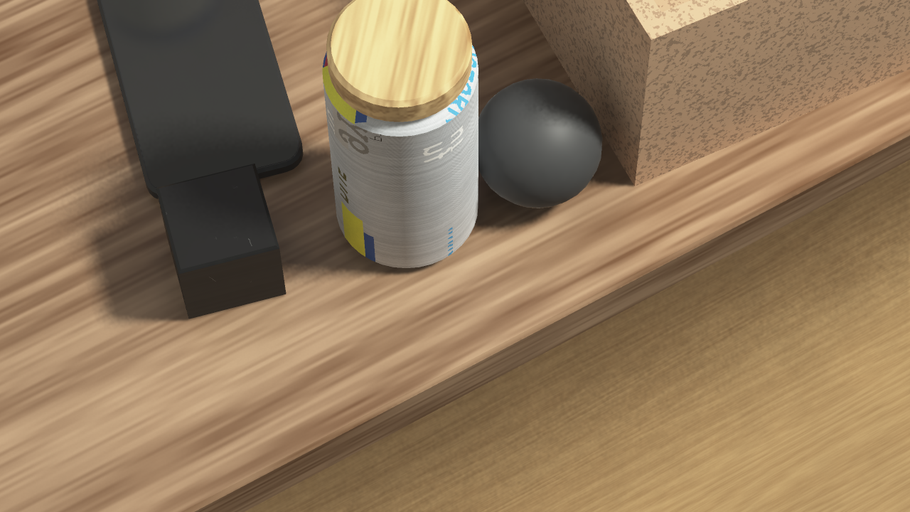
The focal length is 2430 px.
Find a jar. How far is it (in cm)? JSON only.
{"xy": [403, 129], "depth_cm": 98.9}
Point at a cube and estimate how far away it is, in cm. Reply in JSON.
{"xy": [222, 240], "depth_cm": 105.1}
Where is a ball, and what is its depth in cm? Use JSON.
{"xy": [538, 143], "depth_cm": 106.3}
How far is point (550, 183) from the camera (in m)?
1.07
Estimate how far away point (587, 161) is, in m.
1.07
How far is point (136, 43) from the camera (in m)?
1.15
